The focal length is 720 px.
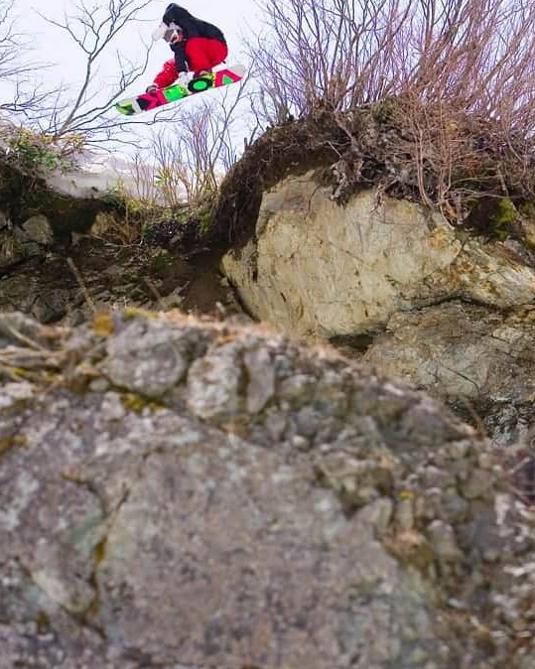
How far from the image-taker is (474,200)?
21.7 feet

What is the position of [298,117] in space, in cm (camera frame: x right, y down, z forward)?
(31, -219, 732)

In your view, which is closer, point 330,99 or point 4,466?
point 4,466

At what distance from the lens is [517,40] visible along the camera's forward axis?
649 cm

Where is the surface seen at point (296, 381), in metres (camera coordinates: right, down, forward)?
(0.12, 0.19, 2.94)

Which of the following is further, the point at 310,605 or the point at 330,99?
the point at 330,99

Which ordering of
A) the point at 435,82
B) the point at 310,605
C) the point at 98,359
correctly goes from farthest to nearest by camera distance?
1. the point at 435,82
2. the point at 98,359
3. the point at 310,605

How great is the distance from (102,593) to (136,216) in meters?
6.72

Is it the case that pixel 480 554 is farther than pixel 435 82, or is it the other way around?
pixel 435 82

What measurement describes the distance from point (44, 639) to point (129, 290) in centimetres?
598

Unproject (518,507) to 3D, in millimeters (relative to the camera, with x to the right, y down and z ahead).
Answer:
(970, 669, 2729)

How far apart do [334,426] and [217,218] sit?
5777 millimetres

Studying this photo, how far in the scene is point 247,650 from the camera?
247cm

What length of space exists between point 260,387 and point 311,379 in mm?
213

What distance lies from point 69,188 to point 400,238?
4193 millimetres

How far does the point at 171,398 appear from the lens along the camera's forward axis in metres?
2.92

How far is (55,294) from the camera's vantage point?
812 centimetres

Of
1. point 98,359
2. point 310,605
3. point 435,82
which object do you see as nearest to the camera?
point 310,605

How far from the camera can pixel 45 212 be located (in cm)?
844

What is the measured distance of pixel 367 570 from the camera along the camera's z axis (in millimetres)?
2526

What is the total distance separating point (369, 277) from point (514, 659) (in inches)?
188

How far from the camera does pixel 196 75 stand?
7778 mm

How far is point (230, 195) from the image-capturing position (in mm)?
8064
